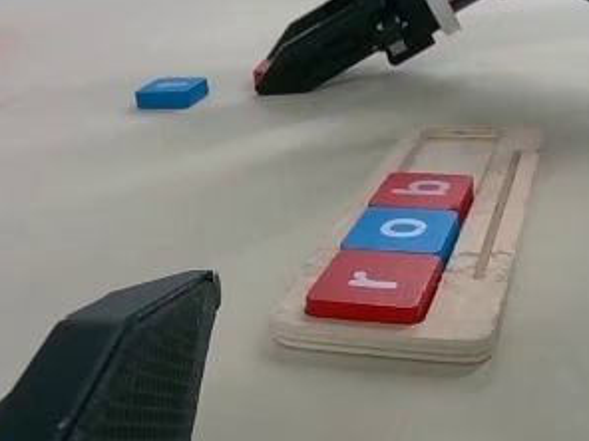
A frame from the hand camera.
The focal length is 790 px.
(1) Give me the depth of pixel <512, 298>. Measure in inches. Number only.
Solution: 8.4
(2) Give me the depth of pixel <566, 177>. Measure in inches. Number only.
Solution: 11.3
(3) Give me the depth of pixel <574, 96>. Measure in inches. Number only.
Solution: 14.5
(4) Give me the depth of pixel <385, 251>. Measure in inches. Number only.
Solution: 8.9
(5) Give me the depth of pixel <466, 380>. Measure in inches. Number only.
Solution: 7.2
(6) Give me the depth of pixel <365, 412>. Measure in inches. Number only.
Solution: 7.0
